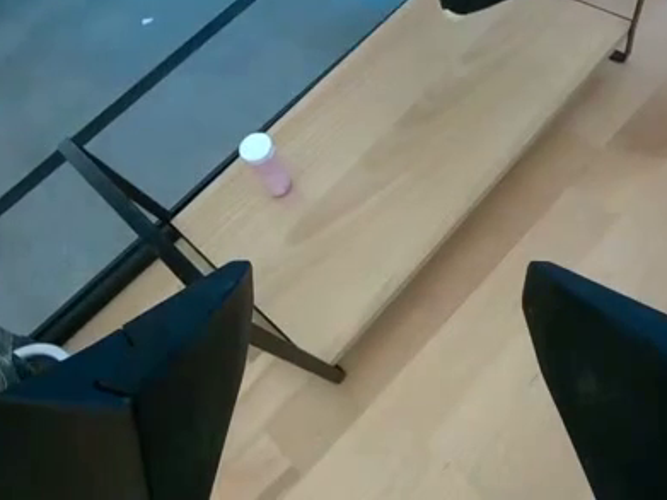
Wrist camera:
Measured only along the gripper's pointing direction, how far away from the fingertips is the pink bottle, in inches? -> 12.9
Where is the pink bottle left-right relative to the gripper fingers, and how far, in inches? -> left by 2.9
